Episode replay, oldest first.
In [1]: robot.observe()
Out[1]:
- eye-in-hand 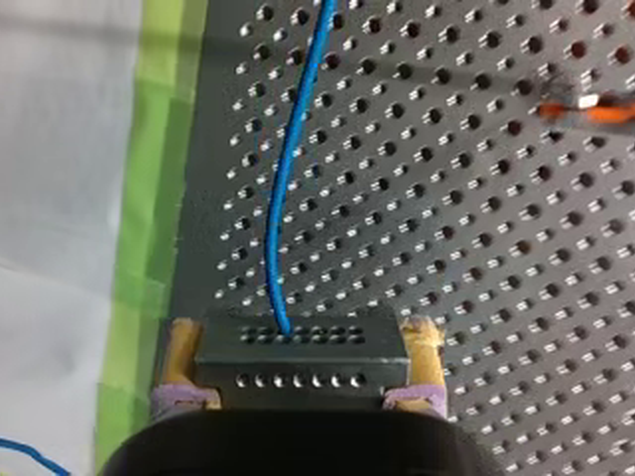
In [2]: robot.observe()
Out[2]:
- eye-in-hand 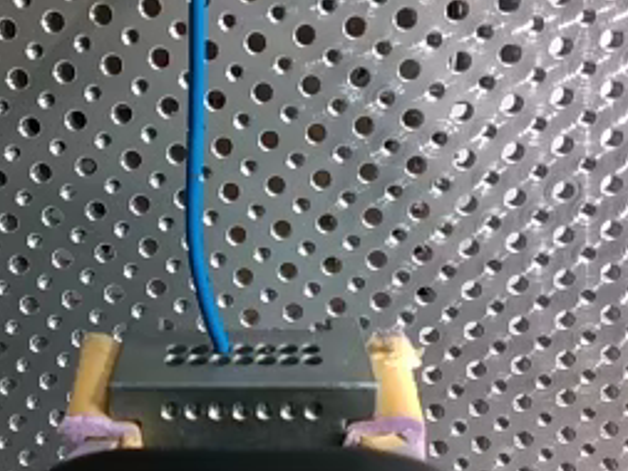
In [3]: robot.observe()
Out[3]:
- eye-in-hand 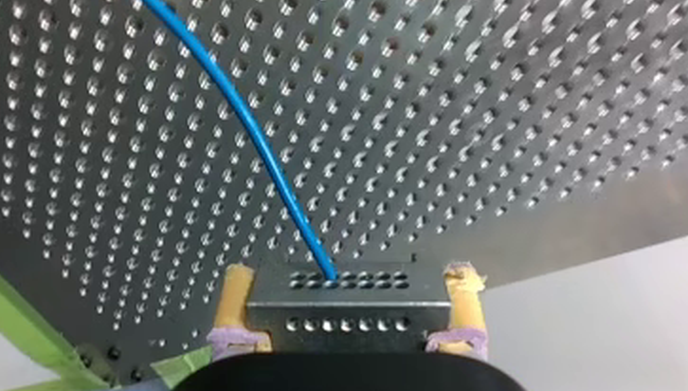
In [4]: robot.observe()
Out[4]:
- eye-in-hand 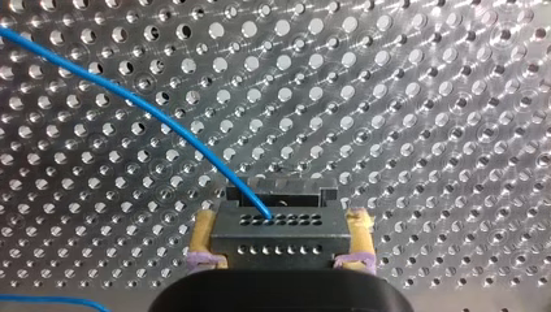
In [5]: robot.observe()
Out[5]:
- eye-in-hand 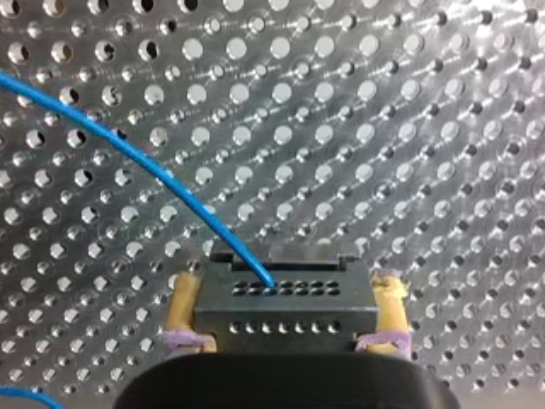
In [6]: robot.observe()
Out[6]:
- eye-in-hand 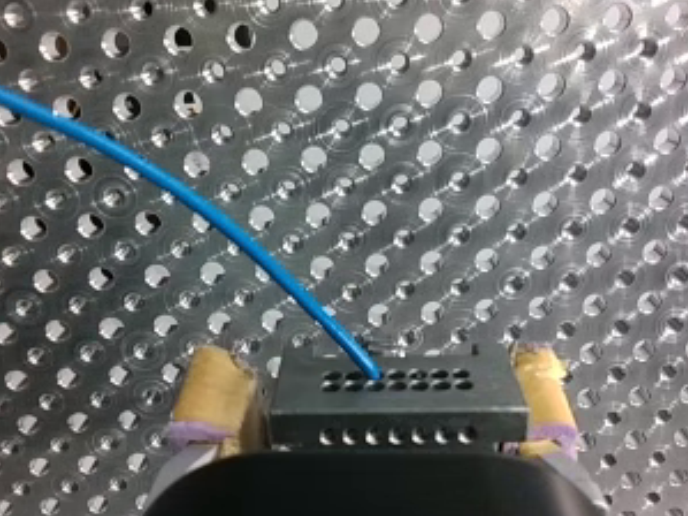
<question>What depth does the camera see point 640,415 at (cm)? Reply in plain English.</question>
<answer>Maybe 28.5 centimetres.</answer>
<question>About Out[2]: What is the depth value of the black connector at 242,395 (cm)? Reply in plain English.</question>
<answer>Around 11.3 centimetres.</answer>
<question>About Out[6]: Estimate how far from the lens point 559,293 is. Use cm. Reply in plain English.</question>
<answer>Its depth is about 26.7 centimetres.</answer>
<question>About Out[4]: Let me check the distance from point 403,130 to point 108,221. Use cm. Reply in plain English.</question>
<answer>Close to 22.7 centimetres.</answer>
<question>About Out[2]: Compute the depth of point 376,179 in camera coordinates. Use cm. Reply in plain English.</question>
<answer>Estimated at 32.6 centimetres.</answer>
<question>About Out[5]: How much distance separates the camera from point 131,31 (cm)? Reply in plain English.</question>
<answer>Point 131,31 sits about 24.3 centimetres away.</answer>
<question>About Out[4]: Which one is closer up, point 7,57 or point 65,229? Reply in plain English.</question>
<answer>Should be point 7,57.</answer>
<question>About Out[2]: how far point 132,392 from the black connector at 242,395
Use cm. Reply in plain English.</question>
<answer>roughly 1.7 centimetres</answer>
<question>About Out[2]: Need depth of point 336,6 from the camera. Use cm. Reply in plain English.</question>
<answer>Looks like 30.4 centimetres.</answer>
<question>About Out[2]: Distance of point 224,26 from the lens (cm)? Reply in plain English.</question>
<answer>That's 30.4 centimetres.</answer>
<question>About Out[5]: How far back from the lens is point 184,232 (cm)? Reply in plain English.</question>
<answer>Approximately 27.4 centimetres.</answer>
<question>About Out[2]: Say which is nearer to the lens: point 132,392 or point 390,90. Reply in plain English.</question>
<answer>Point 132,392 is in front.</answer>
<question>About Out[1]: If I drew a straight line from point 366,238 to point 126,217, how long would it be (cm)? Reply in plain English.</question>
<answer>My estimate is 16.0 centimetres.</answer>
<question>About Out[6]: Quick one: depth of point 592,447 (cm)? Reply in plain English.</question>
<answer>Maybe 29.1 centimetres.</answer>
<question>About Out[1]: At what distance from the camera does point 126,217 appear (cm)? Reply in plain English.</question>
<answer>That's 38.9 centimetres.</answer>
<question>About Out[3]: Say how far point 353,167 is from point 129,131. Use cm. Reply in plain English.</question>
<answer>I get 13.4 centimetres.</answer>
